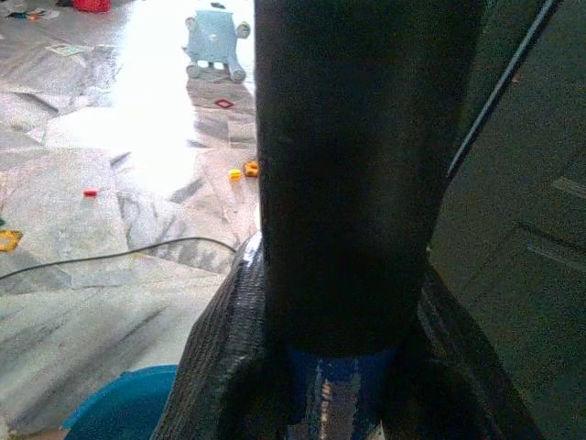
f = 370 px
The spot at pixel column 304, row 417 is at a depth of 6.7 centimeters.
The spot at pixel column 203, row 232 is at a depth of 109.3 centimeters.
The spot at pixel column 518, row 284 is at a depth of 58.0 centimeters.
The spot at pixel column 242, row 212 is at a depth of 120.1 centimeters.
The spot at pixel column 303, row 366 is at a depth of 6.3 centimeters.
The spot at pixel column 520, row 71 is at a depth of 41.6 centimeters.
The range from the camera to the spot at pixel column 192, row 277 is 96.8 centimeters.
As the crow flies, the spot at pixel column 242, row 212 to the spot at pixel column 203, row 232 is 15.8 centimeters.
